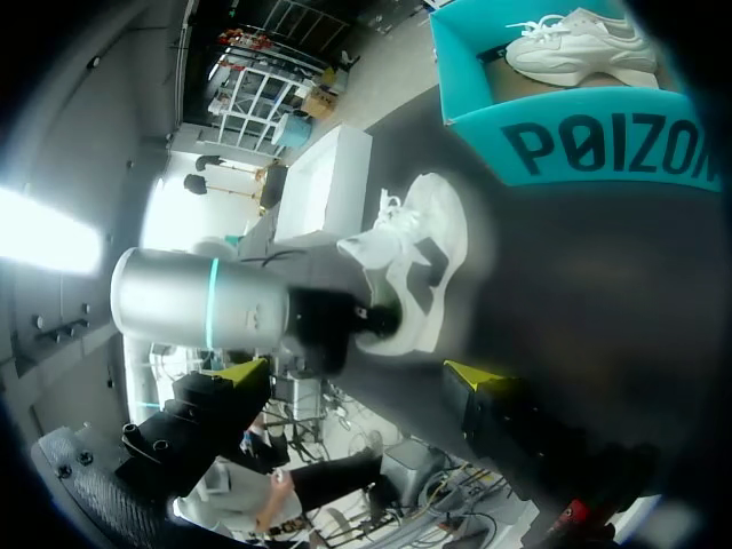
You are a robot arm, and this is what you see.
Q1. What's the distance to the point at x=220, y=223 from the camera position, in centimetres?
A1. It's 394.0 centimetres away.

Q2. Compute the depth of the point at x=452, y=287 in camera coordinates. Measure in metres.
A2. It's 0.347 metres away.

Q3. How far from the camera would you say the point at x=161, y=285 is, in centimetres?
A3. About 16.4 centimetres from the camera.

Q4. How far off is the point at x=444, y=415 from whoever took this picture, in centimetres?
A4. About 32.1 centimetres.

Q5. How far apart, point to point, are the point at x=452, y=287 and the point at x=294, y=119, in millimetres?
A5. The distance is about 3807 millimetres.

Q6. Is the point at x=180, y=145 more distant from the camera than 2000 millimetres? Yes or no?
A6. yes

